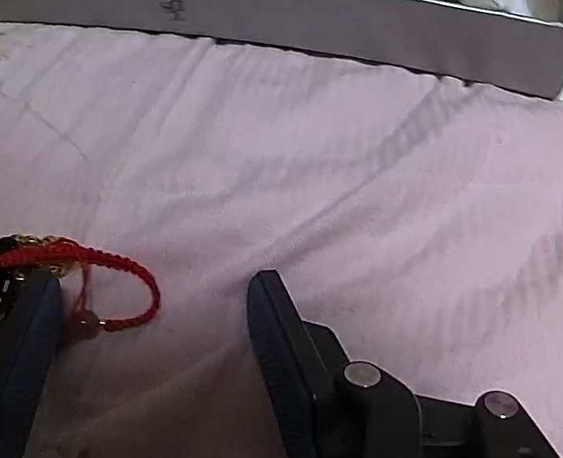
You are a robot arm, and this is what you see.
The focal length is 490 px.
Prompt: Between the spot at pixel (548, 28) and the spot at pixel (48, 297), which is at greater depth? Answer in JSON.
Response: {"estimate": "spot at pixel (548, 28)"}

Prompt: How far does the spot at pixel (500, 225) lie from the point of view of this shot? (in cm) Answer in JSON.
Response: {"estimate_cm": 13.7}

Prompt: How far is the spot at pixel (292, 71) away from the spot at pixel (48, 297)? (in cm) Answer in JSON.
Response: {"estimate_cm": 11.8}

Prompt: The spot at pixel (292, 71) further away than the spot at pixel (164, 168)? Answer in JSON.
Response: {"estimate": true}

